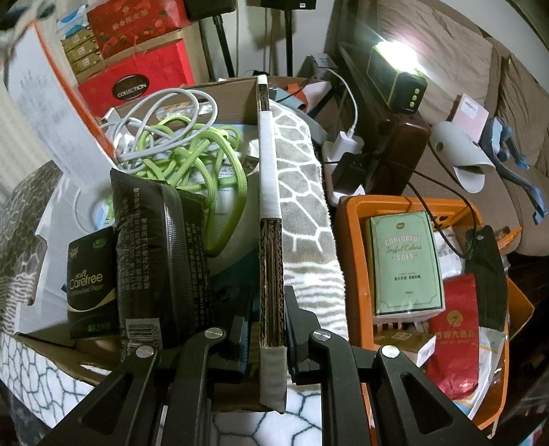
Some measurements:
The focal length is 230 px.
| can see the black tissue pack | yes |
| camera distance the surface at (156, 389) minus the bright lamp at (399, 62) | -21 cm |
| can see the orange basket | yes |
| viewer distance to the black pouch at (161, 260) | 10 cm |
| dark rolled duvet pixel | no dark rolled duvet in this image |
